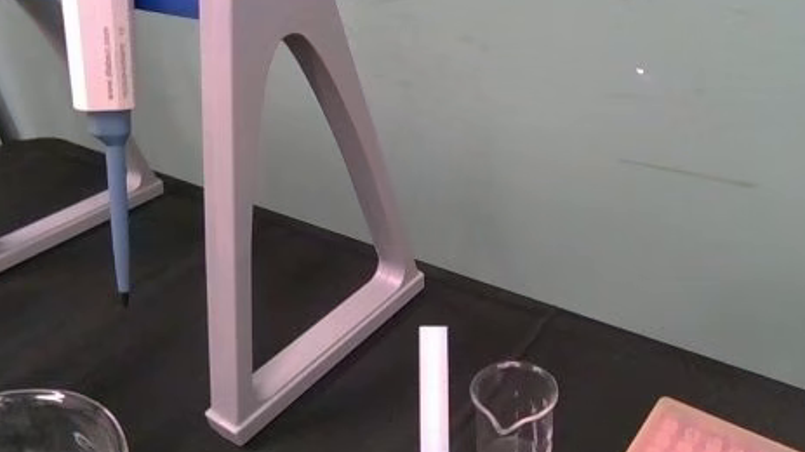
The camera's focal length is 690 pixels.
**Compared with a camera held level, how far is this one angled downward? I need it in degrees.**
32

